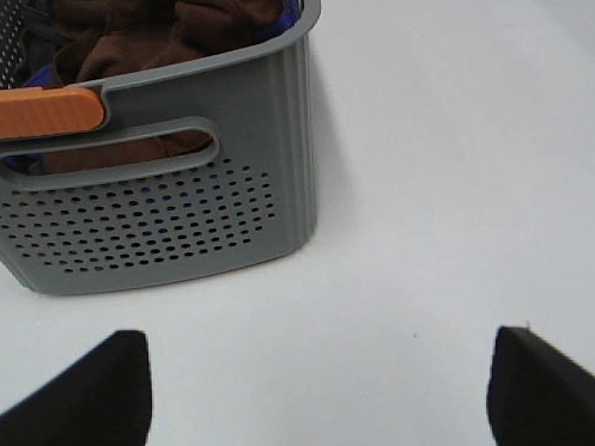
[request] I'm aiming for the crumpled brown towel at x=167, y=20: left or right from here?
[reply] left
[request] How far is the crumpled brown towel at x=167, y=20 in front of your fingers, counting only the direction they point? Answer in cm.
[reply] roughly 37.9 cm
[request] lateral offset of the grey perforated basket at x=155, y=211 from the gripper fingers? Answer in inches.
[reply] left by 3.9 in
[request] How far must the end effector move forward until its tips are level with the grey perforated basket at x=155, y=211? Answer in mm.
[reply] roughly 244 mm
